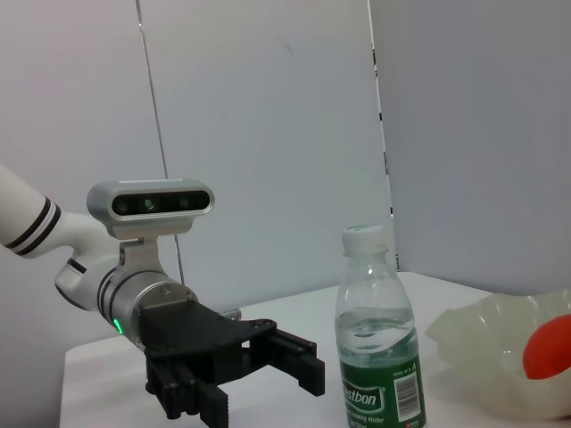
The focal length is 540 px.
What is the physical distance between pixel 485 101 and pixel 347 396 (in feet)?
1.777

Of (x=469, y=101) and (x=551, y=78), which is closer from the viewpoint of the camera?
(x=551, y=78)

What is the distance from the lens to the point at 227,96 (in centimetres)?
88.7

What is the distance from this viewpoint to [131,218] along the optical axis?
396 millimetres

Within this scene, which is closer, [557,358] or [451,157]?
[557,358]

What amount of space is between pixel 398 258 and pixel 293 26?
468mm

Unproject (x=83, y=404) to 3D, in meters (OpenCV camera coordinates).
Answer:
(-0.225, 0.205, 0.590)

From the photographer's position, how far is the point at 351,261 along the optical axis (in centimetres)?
39.2

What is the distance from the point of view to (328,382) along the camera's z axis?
561mm

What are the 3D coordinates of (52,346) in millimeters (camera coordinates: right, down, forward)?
(-353, 194, 805)

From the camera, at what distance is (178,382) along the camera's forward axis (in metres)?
0.309

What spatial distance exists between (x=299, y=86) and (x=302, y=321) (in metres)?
0.408

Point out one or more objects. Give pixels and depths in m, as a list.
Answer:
- bottle (379, 340): 0.381 m
- plate (491, 342): 0.554 m

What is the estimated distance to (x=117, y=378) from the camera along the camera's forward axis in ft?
2.143

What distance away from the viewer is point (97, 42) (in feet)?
2.637

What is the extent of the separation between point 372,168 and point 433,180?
13.2 cm

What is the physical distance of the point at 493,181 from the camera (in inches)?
31.37

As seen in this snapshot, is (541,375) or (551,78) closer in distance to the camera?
(541,375)
